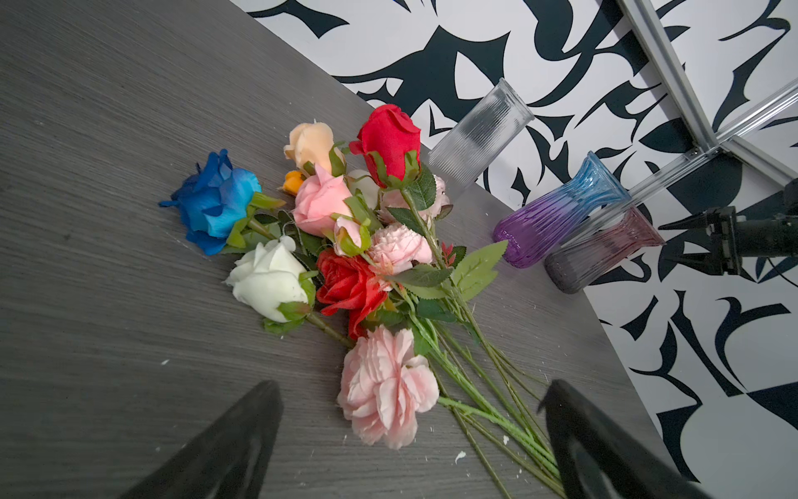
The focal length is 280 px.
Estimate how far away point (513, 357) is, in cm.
39.9
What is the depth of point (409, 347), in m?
0.227
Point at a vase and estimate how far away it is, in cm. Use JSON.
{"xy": [538, 226], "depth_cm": 52.6}
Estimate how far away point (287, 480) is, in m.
0.175
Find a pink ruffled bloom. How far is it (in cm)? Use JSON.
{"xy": [389, 385], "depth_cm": 19.7}
